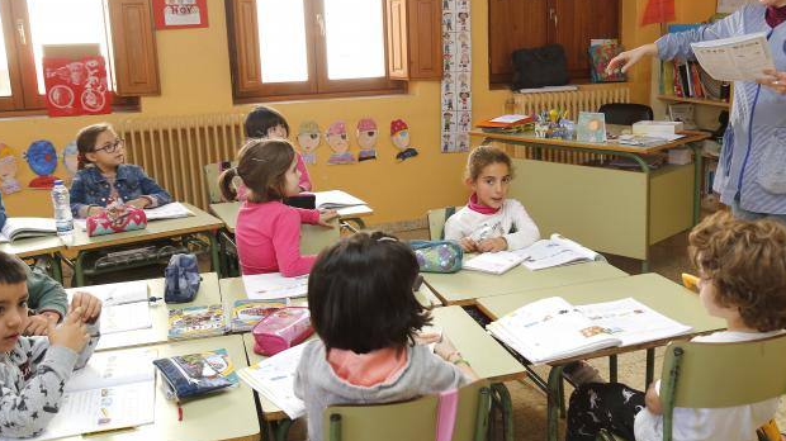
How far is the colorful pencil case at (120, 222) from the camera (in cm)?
345.1
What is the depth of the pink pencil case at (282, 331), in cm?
209.2
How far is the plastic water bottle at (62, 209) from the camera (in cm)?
345.3
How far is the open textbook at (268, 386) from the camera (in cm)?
188.7
